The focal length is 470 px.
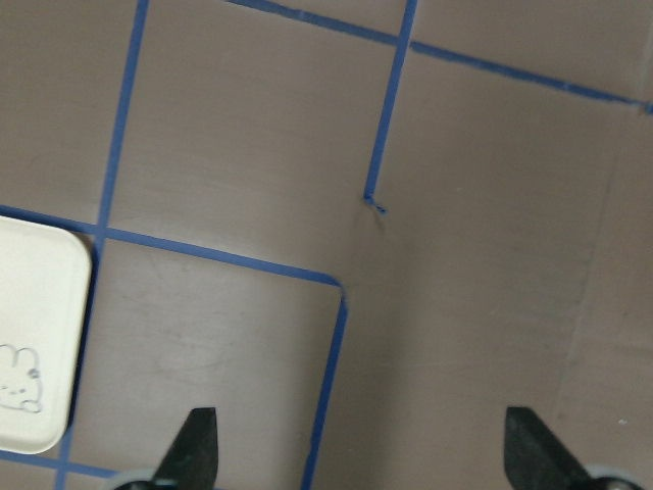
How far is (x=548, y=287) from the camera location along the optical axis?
479 millimetres

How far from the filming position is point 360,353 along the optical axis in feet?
1.55

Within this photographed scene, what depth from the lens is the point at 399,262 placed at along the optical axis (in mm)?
467

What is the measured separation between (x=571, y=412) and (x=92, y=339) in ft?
1.60

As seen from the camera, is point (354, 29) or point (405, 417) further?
point (405, 417)

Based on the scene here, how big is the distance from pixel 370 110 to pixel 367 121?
0.01m

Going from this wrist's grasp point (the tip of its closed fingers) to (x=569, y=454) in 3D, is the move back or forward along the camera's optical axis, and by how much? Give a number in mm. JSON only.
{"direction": "back", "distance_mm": 42}

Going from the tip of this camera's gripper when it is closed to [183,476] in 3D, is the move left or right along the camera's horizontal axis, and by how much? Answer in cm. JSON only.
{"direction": "left", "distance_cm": 4.7}

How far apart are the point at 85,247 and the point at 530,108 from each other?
1.462ft

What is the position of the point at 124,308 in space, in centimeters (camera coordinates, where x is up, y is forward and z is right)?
(-5.9, 45.4, -19.6)

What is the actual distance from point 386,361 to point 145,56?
14.59 inches

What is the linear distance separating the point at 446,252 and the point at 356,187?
11.0 cm

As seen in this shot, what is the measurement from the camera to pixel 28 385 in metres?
0.45

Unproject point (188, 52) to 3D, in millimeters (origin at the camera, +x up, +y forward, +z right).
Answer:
(180, 438, -130)

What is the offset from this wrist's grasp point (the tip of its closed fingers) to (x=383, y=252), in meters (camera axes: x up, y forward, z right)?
(0.052, 0.305, 0.041)

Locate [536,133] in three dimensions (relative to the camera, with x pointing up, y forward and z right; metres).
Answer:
(0.112, 0.466, 0.204)

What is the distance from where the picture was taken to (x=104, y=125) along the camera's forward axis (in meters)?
0.44

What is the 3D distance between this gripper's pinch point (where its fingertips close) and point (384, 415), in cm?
34.1

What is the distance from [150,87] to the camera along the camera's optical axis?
438 millimetres

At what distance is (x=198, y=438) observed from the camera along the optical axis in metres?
0.12

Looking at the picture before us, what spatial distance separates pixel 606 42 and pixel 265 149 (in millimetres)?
351

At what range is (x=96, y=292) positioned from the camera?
0.45 m

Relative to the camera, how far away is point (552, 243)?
0.48 meters
